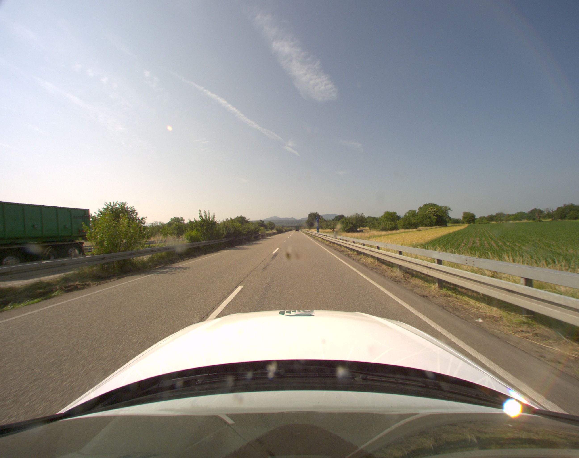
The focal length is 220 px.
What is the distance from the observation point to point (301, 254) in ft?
43.4

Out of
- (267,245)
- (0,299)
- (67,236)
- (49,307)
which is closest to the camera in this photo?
(49,307)

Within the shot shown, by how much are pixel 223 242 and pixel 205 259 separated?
10.3 m

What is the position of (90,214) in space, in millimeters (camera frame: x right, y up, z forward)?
(-13530, 853, 14424)

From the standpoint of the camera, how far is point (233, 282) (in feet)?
20.6

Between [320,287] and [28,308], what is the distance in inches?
244

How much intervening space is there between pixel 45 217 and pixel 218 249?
9.92 meters

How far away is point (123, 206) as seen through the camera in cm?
5421

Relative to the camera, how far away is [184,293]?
527 cm

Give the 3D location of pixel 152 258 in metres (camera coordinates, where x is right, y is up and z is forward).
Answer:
(-7.07, -1.52, 10.89)

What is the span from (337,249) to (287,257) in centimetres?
547

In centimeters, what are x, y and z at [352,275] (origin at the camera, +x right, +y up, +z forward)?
(190, -151, 699)

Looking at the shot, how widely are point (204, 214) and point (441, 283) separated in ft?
53.9

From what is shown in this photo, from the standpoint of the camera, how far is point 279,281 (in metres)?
6.31

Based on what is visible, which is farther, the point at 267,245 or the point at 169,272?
the point at 267,245

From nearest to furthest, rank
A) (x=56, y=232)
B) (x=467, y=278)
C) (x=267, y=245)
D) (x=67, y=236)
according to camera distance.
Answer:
1. (x=467, y=278)
2. (x=56, y=232)
3. (x=67, y=236)
4. (x=267, y=245)

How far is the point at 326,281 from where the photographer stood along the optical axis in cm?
629

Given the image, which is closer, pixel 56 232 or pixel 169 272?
pixel 169 272

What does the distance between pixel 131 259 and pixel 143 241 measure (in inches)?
36.0

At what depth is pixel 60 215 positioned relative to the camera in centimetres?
1260

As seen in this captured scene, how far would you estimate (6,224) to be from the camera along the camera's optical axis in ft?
33.5

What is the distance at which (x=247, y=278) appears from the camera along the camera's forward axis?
22.5ft

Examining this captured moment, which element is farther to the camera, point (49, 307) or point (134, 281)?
point (134, 281)
